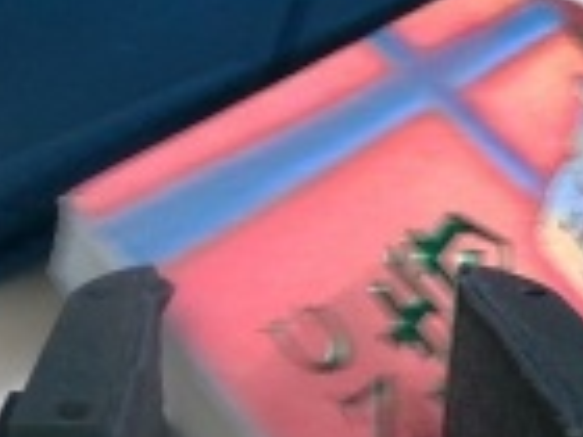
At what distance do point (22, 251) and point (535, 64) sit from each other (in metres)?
0.105

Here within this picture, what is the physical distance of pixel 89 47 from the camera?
14.9 cm

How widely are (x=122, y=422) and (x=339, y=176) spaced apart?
6.3cm

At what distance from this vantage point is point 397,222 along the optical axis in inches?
4.93

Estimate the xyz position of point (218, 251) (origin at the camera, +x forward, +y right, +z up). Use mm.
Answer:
(110, -9, -4)

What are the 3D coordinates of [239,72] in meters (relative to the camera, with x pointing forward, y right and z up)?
(0.190, -0.011, 0.030)

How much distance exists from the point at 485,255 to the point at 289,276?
0.028 meters

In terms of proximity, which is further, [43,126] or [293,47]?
[293,47]

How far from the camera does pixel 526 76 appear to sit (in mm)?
153

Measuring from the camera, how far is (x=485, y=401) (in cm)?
8.6

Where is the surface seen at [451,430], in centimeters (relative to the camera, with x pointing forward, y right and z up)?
(9.4, 1.7, -2.2)

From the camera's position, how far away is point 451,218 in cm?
13.2

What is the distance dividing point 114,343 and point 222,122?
0.049 meters

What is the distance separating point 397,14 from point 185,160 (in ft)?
0.375

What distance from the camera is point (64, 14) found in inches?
5.44

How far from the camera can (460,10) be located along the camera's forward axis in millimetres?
156

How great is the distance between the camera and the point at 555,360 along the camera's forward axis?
7.9 centimetres

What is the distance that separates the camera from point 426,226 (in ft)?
0.412
